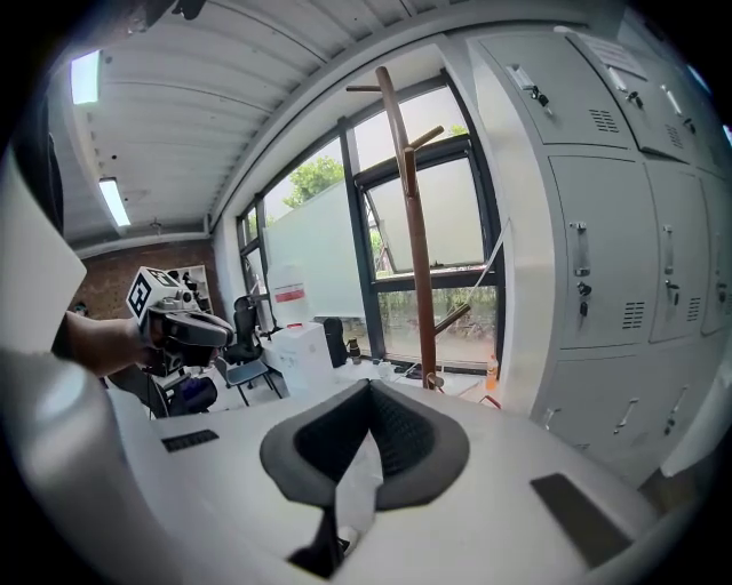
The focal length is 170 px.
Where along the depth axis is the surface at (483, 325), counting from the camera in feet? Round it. 4
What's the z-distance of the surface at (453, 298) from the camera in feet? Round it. 4
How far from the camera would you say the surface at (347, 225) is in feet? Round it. 5
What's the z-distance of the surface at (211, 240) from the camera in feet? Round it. 11
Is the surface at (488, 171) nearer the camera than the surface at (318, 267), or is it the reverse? surface at (488, 171)
